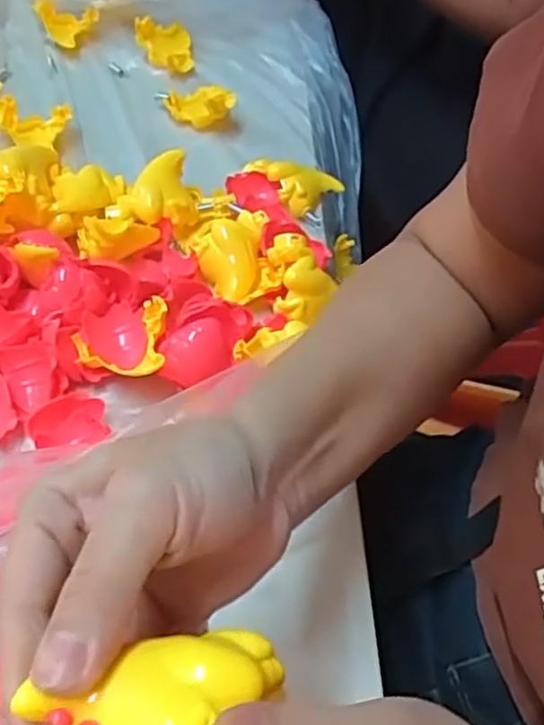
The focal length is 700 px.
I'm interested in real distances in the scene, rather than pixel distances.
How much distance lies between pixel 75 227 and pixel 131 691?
375 mm

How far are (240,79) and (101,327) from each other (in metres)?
0.33

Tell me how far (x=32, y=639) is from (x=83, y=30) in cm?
62.5

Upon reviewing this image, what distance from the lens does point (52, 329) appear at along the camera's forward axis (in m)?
0.41

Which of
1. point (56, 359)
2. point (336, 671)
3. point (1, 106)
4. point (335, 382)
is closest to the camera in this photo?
point (335, 382)

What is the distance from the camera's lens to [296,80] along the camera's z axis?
638 millimetres

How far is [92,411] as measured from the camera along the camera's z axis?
0.41 meters

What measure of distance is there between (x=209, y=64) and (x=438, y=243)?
385 mm

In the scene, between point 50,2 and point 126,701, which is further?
point 50,2

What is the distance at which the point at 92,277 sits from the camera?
44.0 centimetres

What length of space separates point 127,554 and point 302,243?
31.4 cm

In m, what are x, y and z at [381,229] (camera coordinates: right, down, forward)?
(0.161, -0.197, 1.033)

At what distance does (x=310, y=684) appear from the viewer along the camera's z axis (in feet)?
1.16

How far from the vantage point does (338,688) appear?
35.7 centimetres

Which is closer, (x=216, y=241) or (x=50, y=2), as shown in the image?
(x=216, y=241)

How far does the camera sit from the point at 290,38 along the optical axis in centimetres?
68.3

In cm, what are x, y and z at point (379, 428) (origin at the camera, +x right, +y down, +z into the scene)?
(4.7, 2.9, 30.9)

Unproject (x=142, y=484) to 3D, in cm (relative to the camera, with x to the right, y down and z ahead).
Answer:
(-3.8, 3.5, 20.0)

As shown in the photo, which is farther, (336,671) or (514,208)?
(336,671)

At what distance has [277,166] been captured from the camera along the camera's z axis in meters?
0.54

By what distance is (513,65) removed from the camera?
1.054ft

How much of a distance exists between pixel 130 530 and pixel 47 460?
0.18m

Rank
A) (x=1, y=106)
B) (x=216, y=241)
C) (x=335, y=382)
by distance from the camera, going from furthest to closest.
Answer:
(x=1, y=106), (x=216, y=241), (x=335, y=382)
